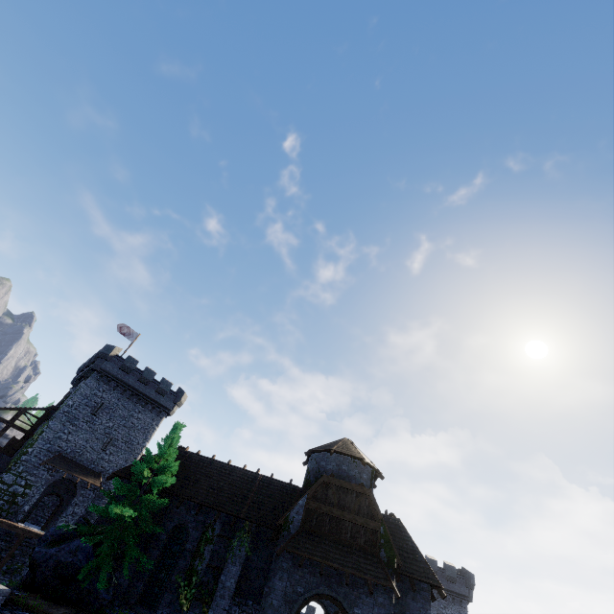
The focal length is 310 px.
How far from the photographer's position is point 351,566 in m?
15.9

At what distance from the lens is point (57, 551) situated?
1551cm

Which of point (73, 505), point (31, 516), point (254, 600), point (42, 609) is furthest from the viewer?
point (31, 516)

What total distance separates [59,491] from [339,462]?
93.8 ft

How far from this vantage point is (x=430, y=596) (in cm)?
1834

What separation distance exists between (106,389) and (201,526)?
2295 cm

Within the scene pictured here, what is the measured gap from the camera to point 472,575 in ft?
141

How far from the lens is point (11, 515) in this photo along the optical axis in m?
27.0

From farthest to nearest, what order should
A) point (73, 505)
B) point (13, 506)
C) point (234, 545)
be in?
point (73, 505)
point (13, 506)
point (234, 545)

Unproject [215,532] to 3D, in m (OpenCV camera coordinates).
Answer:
(-5.78, 14.26, 19.38)

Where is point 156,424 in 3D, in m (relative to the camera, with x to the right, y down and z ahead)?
(-18.49, 14.48, 37.81)

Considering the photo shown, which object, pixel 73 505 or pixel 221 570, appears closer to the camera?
pixel 221 570

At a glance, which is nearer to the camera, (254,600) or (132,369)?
(254,600)

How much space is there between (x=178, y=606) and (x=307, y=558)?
7773 millimetres

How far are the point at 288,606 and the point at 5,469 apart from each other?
30.8 metres

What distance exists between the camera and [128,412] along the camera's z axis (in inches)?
1420

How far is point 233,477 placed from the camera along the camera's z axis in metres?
22.6

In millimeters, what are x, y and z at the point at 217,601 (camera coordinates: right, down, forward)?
(-5036, 16507, 17234)

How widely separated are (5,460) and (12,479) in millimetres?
2716

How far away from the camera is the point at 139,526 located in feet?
58.0

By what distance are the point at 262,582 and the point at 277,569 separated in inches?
127

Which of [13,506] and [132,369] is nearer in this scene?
[13,506]

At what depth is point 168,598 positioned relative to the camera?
17.4 metres
